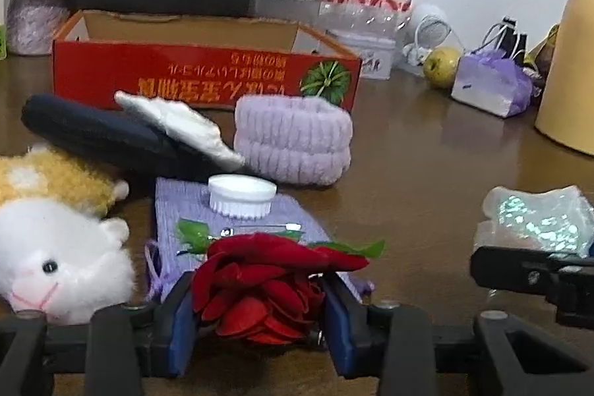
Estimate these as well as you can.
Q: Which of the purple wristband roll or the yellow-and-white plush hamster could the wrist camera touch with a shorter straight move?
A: the yellow-and-white plush hamster
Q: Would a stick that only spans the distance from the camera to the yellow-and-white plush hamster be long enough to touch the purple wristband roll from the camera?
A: no
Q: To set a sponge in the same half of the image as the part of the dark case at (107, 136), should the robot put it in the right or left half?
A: left
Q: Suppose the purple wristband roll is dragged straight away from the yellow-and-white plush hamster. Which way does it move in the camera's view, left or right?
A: right
